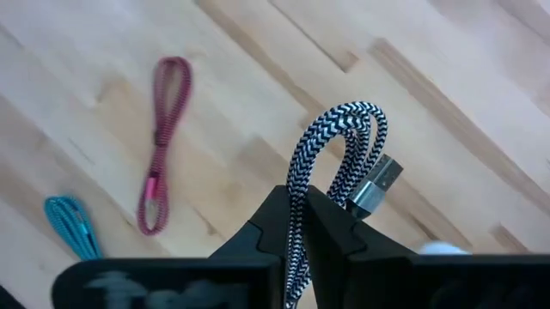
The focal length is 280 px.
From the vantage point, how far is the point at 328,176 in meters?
0.244

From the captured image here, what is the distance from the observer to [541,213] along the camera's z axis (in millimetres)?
238

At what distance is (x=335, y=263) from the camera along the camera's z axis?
6.5 cm

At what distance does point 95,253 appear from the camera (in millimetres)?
251

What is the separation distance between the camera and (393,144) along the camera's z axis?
0.240 metres

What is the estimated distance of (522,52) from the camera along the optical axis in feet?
0.750

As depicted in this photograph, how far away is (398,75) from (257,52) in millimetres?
121

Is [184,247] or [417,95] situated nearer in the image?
[417,95]

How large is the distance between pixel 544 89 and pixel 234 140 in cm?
26.3

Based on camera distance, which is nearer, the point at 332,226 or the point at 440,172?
the point at 332,226

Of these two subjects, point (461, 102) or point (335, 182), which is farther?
point (461, 102)

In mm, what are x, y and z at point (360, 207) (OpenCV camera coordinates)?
(35, 22, 113)

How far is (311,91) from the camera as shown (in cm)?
24.0

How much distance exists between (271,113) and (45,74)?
8.13 inches

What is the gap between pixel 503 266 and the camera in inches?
1.34

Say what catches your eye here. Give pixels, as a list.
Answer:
- black-and-white braided USB cable (338, 159)

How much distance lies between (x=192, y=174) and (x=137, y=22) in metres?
0.141

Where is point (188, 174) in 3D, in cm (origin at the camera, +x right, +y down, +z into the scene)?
(-7.5, 1.9, 25.1)
